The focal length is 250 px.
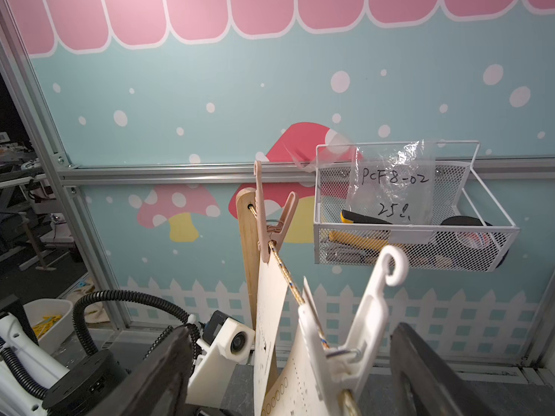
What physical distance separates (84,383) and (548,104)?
685 mm

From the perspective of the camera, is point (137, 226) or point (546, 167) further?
point (137, 226)

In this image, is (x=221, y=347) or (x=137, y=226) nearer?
(x=221, y=347)

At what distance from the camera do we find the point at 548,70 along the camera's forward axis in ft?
1.18

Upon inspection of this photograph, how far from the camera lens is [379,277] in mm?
109

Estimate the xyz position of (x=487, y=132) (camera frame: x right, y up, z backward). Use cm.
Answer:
(35.2, 11.8, -40.5)

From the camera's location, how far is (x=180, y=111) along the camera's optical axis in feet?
1.52

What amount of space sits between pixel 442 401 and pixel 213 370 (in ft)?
0.76

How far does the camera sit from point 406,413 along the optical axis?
0.08 m

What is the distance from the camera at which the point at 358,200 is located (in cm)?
39.6

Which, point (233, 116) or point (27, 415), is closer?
point (27, 415)

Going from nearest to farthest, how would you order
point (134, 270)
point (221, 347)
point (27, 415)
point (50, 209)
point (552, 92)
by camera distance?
point (221, 347) < point (27, 415) < point (552, 92) < point (134, 270) < point (50, 209)

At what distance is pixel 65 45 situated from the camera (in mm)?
445

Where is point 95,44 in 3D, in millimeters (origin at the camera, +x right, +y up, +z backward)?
(-309, 260, -438)

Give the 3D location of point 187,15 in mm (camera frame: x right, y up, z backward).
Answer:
(-141, 285, -400)

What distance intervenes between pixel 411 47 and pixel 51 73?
0.62 metres

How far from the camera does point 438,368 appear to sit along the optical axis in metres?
0.07

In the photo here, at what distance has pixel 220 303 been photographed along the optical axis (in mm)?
643

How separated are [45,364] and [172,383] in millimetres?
357

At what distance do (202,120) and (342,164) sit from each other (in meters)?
0.26

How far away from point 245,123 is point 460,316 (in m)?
0.61

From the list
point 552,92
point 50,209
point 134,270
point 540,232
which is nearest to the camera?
point 552,92

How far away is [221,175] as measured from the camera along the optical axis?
1.586 feet
